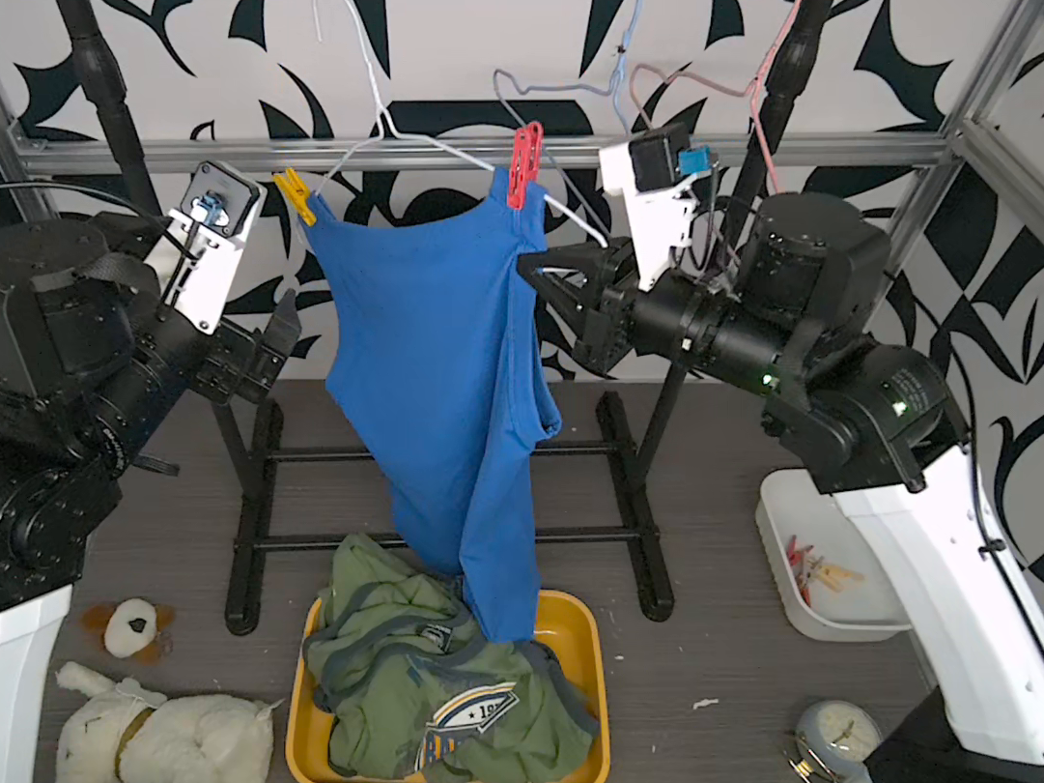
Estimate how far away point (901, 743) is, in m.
0.483
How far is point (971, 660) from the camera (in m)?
0.420
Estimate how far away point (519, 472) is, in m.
0.671
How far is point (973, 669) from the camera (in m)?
0.421
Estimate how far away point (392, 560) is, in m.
0.918
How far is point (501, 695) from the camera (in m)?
0.795
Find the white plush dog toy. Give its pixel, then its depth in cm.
(205, 760), 74.1 cm
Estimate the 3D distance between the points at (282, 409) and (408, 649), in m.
0.516
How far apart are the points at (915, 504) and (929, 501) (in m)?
0.009
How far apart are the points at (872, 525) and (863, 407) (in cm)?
7.4
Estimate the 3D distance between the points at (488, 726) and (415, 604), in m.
0.158
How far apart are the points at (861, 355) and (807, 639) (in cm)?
62.2
